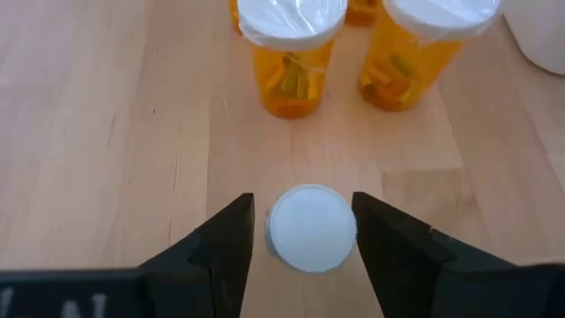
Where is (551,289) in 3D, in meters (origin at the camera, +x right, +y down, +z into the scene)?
(0.036, 0.018, 0.038)

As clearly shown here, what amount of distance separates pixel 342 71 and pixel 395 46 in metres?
0.053

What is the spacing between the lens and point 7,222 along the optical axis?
0.473ft

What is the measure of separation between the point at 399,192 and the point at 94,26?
0.736 ft

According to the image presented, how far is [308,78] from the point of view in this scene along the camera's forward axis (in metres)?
0.134

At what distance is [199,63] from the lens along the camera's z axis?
183 mm

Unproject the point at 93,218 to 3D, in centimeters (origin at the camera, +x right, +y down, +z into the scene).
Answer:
(-9.7, 3.0, 14.5)

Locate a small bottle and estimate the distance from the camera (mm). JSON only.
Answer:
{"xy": [311, 226], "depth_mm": 83}

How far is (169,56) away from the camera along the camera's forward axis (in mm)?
185

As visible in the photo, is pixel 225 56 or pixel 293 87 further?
pixel 225 56

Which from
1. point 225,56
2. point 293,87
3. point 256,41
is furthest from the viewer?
point 225,56

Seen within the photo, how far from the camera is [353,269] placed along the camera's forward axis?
0.440 ft

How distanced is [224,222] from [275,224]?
0.015m

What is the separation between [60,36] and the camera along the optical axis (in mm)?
192

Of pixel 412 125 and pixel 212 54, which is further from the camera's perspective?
pixel 212 54

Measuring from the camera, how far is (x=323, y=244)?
0.265ft

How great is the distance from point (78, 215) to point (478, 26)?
0.655 feet

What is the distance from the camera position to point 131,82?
0.581 feet
